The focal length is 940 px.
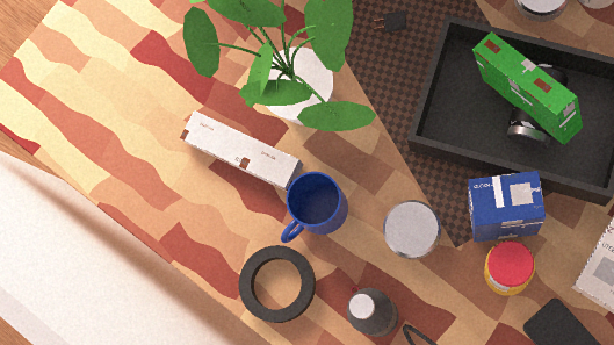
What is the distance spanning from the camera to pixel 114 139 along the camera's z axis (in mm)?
1512

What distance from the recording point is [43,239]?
1.218 m

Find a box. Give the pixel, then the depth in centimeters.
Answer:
(242, 151), 143.3 centimeters

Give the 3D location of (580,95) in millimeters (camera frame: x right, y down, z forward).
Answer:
(415, -116, 1398)

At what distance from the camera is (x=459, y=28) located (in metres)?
1.394

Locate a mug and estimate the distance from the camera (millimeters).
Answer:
(315, 206), 1432 millimeters

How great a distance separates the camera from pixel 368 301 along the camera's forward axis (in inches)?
45.81

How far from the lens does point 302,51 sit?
4.538 ft

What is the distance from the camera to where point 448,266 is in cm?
138.4

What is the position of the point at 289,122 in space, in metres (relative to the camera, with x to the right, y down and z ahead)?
(-0.027, -0.078, 1.469)

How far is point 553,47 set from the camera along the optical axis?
134.7 centimetres

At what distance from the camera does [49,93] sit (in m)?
1.547
